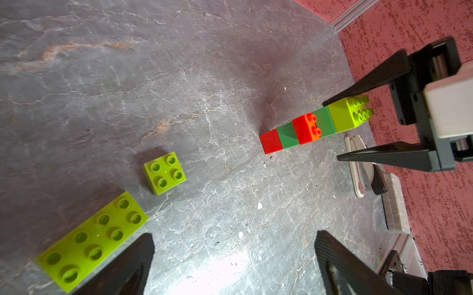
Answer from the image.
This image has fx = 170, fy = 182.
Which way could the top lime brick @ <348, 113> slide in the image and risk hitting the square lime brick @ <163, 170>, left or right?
left
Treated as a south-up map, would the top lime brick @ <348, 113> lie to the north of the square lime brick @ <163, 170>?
no
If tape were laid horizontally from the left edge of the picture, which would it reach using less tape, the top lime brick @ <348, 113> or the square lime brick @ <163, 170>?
the square lime brick
